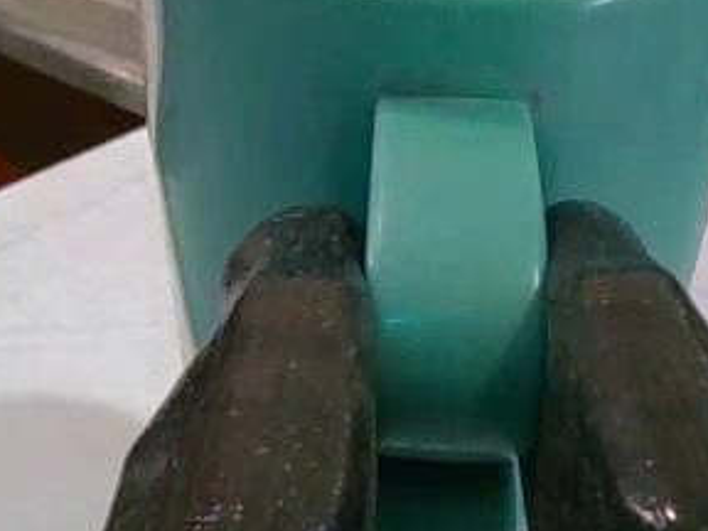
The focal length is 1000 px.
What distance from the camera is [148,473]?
6.4 centimetres

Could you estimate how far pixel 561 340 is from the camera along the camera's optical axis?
0.073 metres

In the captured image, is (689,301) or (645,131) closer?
(689,301)

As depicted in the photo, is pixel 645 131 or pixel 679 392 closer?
pixel 679 392

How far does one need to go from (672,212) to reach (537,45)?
36 millimetres

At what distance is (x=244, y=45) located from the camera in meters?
0.097

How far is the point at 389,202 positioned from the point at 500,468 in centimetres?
2.5

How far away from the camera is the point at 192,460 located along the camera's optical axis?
6.3cm

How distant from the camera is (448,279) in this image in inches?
3.10

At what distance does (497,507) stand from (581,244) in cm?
2.5

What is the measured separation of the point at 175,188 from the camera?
0.127 m

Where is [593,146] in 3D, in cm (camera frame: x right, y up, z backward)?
(2.4, 1.2, -9.9)

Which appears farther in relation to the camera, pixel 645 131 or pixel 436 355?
pixel 645 131

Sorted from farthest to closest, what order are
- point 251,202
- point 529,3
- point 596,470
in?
point 251,202 → point 529,3 → point 596,470

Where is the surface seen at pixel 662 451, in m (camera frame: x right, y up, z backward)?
(0.019, -0.012, -0.063)

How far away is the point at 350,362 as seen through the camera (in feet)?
0.225

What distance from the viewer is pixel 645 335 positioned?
71 millimetres

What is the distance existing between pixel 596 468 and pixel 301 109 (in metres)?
0.048

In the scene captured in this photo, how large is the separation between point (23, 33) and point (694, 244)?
1.357 ft

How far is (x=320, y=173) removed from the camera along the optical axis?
4.00 inches

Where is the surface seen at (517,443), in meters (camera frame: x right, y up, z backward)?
(0.013, -0.014, -0.080)

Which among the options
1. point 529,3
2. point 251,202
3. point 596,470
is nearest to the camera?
point 596,470
